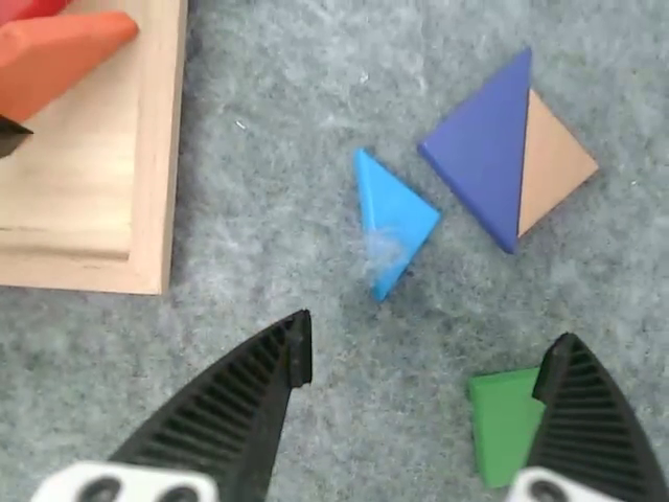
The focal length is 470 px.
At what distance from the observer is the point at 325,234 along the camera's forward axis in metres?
0.15

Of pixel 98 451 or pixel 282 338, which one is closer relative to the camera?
pixel 282 338

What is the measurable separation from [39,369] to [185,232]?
6.3 centimetres

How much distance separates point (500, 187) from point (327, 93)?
0.207ft

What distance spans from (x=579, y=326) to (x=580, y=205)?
0.136 ft

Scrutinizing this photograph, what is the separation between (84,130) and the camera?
0.14 metres

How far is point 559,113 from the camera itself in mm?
159

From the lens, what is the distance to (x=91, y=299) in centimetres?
15.0

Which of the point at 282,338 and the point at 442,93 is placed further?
the point at 442,93

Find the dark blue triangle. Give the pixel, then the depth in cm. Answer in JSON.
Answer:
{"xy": [486, 153], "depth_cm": 15.0}

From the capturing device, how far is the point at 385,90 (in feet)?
0.51

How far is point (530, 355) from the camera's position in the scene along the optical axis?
0.531ft

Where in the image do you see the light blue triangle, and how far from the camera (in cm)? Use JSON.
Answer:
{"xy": [392, 220], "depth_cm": 14.7}

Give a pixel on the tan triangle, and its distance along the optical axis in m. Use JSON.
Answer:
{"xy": [553, 163], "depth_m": 0.151}

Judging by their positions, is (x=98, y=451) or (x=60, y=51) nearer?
(x=60, y=51)

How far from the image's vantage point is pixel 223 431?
8.6 centimetres

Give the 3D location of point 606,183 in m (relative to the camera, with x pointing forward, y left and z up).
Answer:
(0.162, -0.090, 0.023)

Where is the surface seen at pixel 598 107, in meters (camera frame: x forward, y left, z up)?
(0.160, -0.086, 0.049)

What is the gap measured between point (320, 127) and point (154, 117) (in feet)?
0.16

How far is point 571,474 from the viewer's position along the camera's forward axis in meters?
0.08
